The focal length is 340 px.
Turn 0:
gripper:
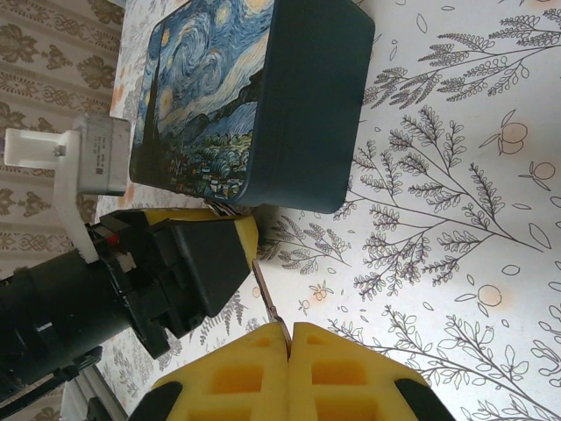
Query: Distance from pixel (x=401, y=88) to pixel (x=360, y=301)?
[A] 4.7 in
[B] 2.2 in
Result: A
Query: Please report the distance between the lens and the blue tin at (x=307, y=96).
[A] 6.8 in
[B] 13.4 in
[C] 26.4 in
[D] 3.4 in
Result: A
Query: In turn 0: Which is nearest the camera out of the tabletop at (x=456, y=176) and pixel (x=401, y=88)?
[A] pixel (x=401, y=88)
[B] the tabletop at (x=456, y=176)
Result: B
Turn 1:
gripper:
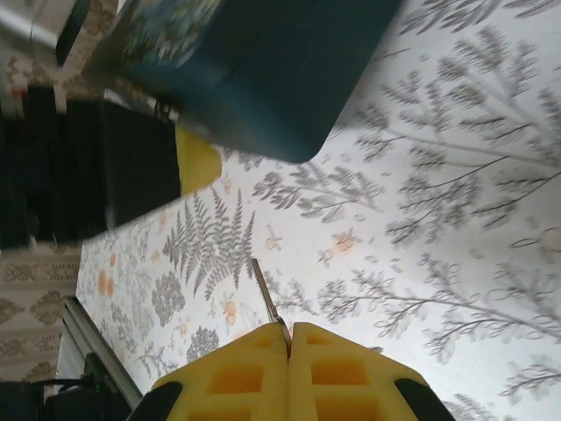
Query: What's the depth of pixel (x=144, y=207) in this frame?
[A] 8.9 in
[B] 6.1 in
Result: B
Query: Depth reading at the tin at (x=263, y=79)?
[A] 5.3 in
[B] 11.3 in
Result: A
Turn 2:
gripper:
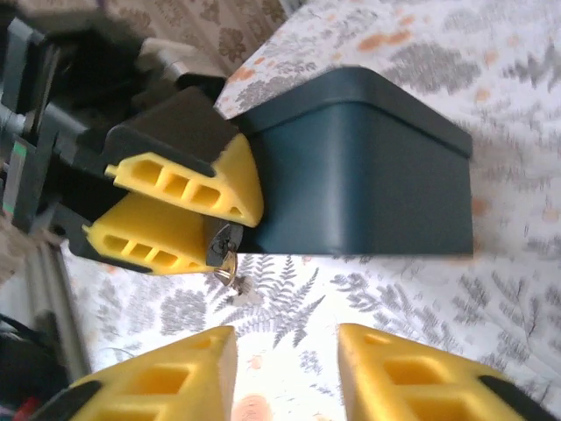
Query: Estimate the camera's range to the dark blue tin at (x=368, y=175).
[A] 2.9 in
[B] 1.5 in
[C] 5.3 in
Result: C
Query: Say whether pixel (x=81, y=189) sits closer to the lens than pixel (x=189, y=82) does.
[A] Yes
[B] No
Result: A
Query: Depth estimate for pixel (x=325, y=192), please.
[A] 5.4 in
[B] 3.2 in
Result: A
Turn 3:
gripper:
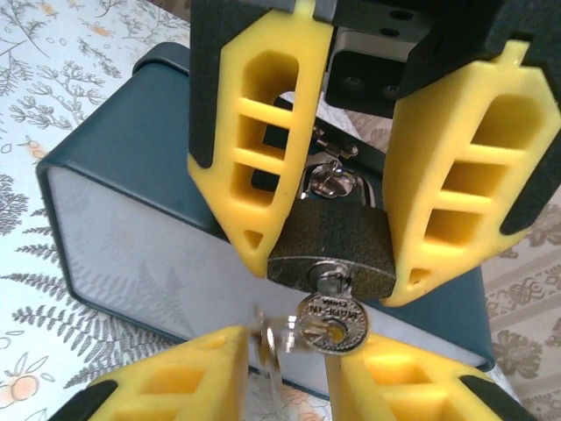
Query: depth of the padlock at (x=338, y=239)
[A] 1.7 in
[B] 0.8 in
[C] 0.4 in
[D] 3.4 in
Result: D
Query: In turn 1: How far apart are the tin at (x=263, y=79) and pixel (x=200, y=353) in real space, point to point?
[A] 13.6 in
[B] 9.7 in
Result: B
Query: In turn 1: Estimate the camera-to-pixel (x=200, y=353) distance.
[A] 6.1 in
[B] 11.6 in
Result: B
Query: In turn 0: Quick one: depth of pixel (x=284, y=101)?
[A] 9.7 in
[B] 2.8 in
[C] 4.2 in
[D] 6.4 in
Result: D
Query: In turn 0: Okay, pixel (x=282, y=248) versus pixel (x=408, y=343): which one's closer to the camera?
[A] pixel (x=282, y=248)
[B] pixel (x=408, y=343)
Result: B
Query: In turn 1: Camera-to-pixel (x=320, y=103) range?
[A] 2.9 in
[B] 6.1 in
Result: B
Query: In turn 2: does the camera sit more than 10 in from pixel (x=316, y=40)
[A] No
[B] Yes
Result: B
